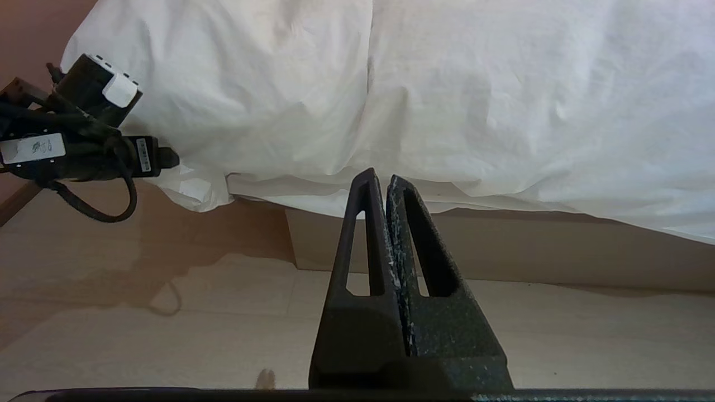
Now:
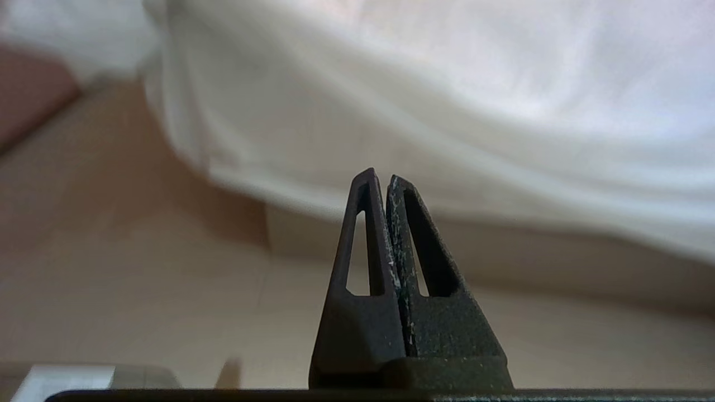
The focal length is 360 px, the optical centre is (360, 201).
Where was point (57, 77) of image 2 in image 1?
hidden
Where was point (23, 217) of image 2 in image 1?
[62, 242]
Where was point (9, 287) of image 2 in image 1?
[52, 309]
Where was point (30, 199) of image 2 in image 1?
[67, 224]
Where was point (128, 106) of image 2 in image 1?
hidden
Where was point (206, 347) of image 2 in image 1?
[239, 358]
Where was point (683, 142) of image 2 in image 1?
out of view
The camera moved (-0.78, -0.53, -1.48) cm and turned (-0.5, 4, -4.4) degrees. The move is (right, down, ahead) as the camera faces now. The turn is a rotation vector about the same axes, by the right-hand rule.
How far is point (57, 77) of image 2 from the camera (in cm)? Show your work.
Match in image 1: hidden, so can't triangulate
Estimated depth ~ 122.7 cm
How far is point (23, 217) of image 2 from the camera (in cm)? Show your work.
Match in image 1: (62, 242)
Lens distortion: small
Without the rotation = (62, 242) rotated by (0.5, -4, 4.4) degrees = (15, 216)
Shift in x = 15 - 23 = -8 px, too small to triangulate
Estimated depth ~ 93.7 cm
